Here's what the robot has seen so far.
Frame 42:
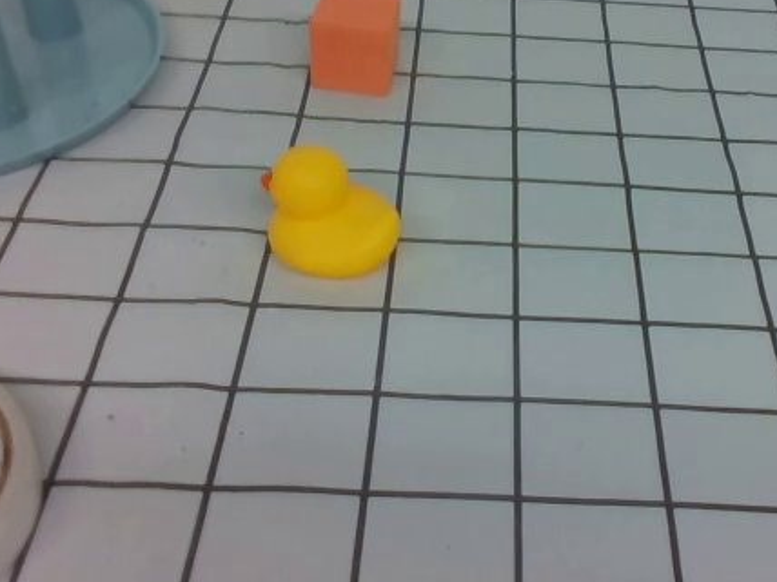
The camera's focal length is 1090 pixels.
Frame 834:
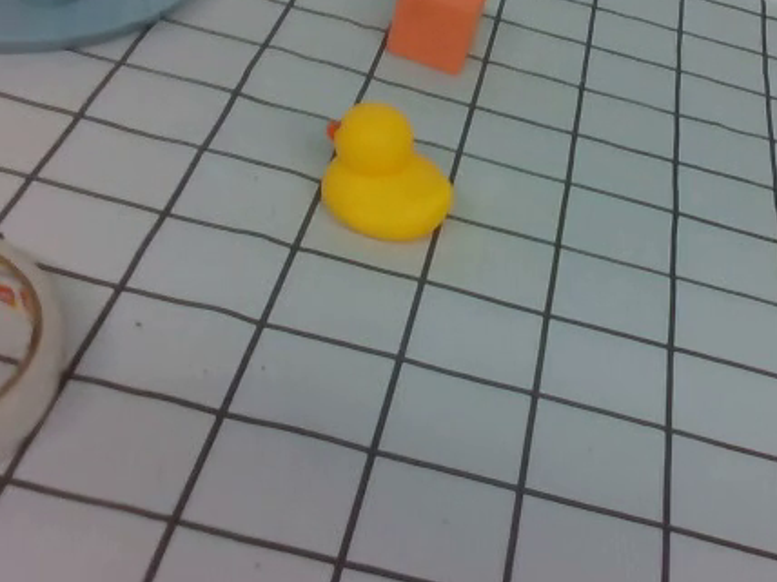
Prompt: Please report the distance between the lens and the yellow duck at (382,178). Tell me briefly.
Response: 404 mm.

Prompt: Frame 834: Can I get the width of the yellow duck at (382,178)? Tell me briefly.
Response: About 40 mm.

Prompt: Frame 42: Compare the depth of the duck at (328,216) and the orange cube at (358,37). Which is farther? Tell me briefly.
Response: The orange cube, by depth.

